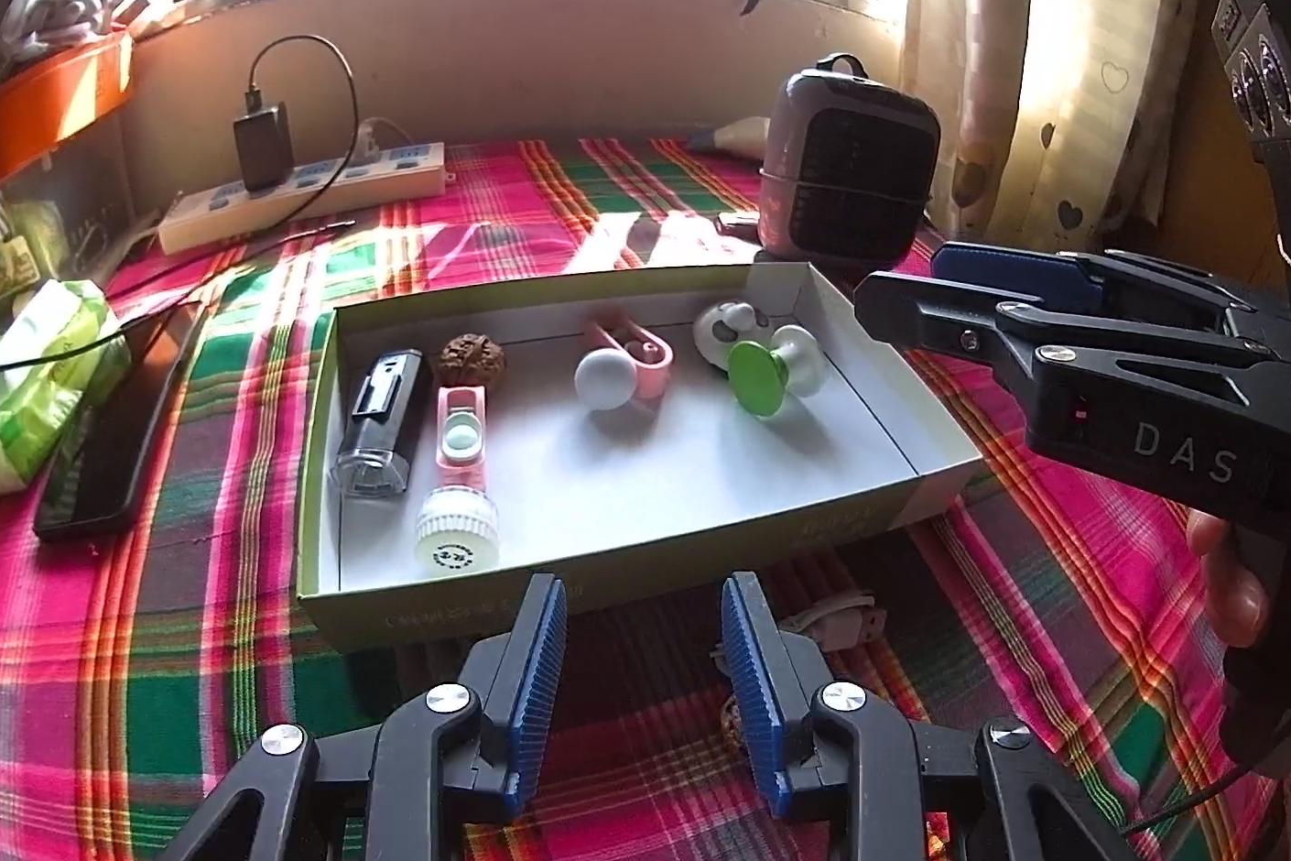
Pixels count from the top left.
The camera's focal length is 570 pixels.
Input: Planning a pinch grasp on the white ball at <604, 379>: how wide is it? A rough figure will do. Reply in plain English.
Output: The width of the white ball at <604, 379> is 25 mm.
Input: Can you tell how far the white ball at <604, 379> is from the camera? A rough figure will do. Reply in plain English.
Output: The white ball at <604, 379> sits 226 mm from the camera.
